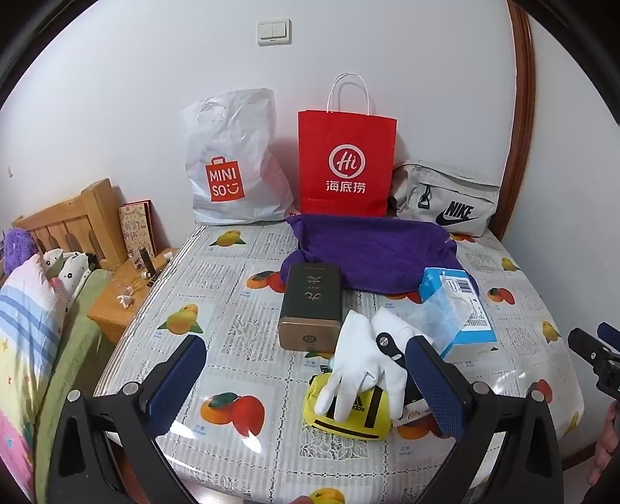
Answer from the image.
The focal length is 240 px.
Which sits in front relative to the camera, the surface at (347, 397) or the surface at (226, 218)? -> Pretty sure it's the surface at (347, 397).
Estimate how far from the lens the surface at (422, 323) is. Roughly is fine. -> 32 centimeters.
Give me the range from the camera to the surface at (207, 131). Roughly is fine. -> Estimated at 41 centimeters.
Is the camera closer to the surface at (212, 86) than to the surface at (108, 252)? -> Yep
Please report the distance between the lens and the surface at (502, 344). Roughly is fine. -> Roughly 30 centimeters from the viewpoint.
